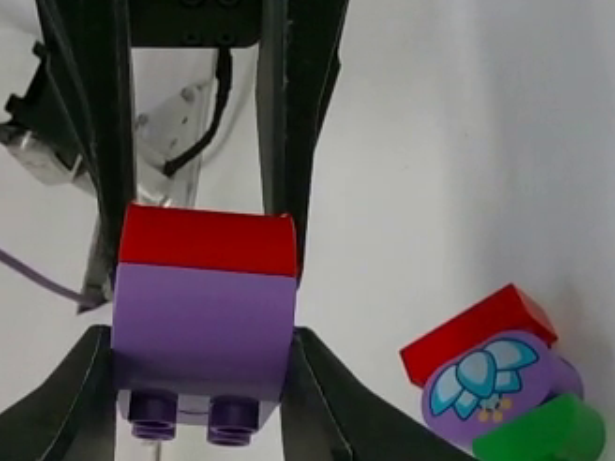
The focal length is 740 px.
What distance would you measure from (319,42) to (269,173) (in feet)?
0.105

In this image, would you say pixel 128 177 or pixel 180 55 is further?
pixel 180 55

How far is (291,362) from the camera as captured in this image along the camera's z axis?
131mm

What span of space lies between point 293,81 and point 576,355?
23.9cm

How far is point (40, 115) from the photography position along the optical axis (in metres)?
0.502

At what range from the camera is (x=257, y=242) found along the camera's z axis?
0.138 metres

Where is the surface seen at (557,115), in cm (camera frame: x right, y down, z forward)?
(13.1, -6.1, 40.9)

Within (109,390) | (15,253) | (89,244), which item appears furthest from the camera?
(15,253)

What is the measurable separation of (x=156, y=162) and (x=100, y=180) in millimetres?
466

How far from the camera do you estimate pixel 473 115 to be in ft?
1.466

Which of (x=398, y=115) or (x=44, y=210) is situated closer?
(x=398, y=115)

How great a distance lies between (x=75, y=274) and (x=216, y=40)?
1.625ft

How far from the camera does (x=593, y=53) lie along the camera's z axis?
1.355ft

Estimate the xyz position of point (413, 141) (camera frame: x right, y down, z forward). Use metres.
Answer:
(0.064, -0.055, 0.468)

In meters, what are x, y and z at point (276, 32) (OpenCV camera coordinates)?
(-0.007, -0.043, 0.160)

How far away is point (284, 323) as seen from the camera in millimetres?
133

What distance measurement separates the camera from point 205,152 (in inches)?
24.22

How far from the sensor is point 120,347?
0.129 meters

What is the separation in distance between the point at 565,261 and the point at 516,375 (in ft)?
0.242

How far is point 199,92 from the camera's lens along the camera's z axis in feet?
2.111

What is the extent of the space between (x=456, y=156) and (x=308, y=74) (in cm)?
29.5

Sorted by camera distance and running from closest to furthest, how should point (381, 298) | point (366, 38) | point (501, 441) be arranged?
1. point (501, 441)
2. point (381, 298)
3. point (366, 38)

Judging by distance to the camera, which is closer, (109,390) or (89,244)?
(109,390)
